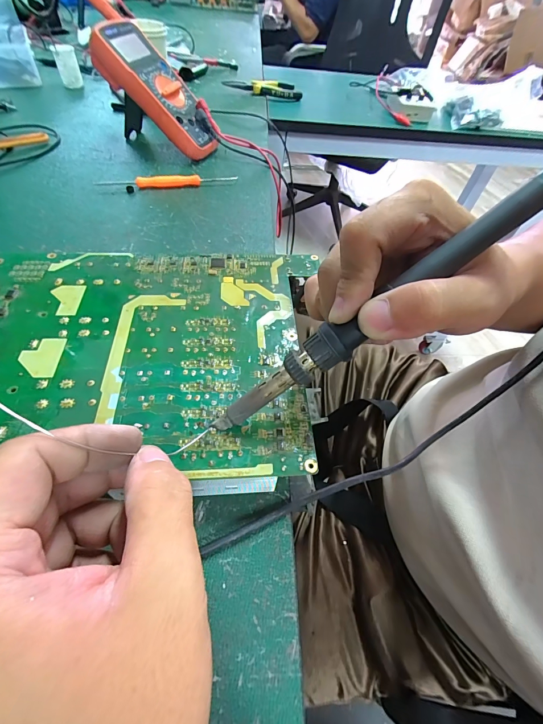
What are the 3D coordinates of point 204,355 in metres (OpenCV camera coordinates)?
(-0.046, -0.004, 0.224)

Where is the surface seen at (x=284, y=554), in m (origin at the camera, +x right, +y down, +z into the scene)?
(0.007, 0.110, 0.188)

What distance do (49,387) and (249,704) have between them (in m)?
0.198

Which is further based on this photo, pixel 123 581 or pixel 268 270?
pixel 268 270

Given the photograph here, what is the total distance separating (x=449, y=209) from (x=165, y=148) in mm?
467

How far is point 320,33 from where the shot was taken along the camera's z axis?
5.375 feet

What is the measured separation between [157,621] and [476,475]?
0.929 feet

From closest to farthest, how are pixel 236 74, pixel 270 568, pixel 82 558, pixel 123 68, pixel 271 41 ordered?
pixel 82 558 → pixel 270 568 → pixel 123 68 → pixel 236 74 → pixel 271 41

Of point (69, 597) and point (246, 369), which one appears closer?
point (69, 597)

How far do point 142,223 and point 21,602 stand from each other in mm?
370

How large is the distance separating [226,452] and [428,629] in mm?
313

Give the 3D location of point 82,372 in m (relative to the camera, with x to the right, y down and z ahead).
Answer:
(-0.121, 0.007, 0.209)

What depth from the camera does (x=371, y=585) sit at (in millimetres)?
335

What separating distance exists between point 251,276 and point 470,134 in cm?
68.6

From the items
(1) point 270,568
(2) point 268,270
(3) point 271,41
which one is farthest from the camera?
(3) point 271,41

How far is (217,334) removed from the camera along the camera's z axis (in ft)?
0.774

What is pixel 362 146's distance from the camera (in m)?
0.665

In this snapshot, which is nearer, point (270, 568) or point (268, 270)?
point (270, 568)

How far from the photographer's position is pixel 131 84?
1.342 feet

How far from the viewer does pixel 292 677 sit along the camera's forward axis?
0.157 m

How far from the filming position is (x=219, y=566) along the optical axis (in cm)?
18.2

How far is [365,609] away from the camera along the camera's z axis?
0.326 meters

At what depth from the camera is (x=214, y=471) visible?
178 mm
